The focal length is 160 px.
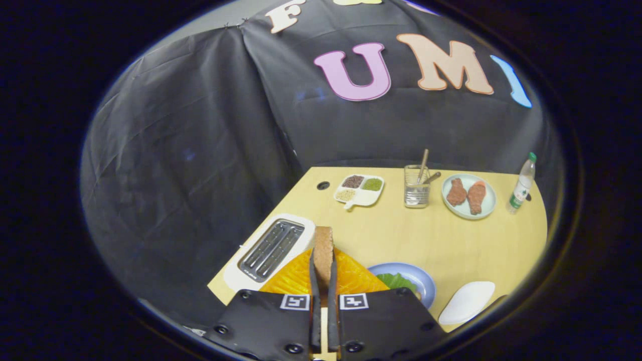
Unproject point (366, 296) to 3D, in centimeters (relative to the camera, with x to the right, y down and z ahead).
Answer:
(2.1, 6.4, 6.4)

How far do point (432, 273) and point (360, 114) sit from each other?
683 mm

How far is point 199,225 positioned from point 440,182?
96.6 centimetres

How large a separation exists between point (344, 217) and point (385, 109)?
502 millimetres

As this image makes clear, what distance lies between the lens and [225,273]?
220mm

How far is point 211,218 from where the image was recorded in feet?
1.918

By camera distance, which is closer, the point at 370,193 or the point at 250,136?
the point at 370,193

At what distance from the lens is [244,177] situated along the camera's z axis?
0.713 metres

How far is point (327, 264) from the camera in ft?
0.359

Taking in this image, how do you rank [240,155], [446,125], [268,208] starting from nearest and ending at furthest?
[446,125] < [240,155] < [268,208]

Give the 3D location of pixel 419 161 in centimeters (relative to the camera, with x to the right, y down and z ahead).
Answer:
(41.4, -13.1, 63.9)

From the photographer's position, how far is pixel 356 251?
37.9 cm

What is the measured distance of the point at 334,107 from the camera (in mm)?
643

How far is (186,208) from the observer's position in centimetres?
48.9

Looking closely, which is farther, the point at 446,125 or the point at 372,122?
the point at 372,122

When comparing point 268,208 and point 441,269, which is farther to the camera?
point 268,208

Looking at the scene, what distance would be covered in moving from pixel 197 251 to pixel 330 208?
63.3 cm

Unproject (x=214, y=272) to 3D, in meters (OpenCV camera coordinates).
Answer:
(-0.539, 0.473, 0.554)

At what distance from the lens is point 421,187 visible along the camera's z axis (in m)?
0.394

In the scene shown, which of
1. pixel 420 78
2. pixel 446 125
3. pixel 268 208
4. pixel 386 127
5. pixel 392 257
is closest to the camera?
pixel 392 257

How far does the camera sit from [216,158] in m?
0.597

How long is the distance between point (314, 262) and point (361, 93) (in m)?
0.679

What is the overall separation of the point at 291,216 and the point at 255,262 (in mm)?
124
